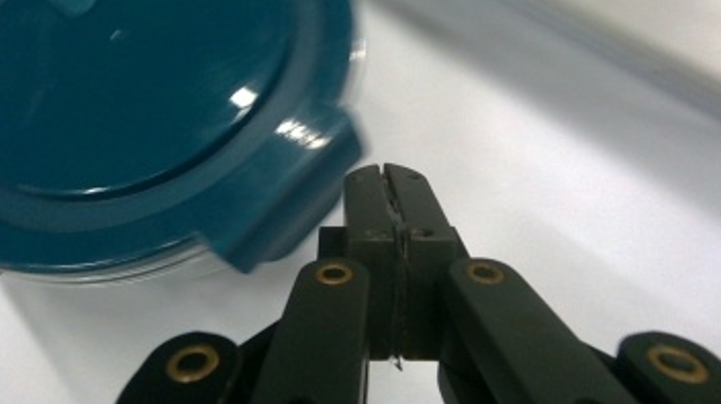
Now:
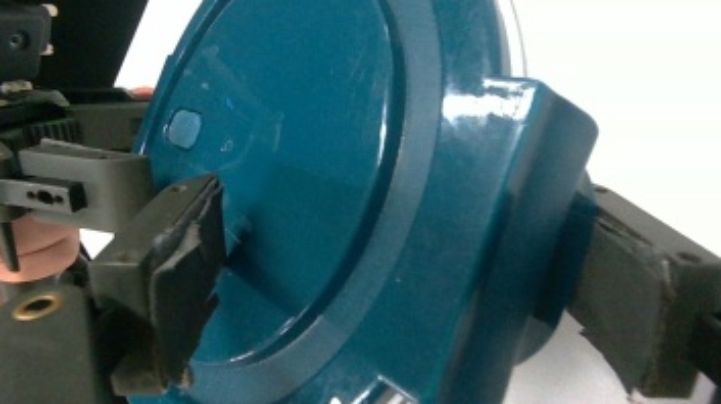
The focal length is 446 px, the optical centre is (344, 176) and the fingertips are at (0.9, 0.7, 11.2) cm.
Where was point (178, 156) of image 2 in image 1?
[50, 17]
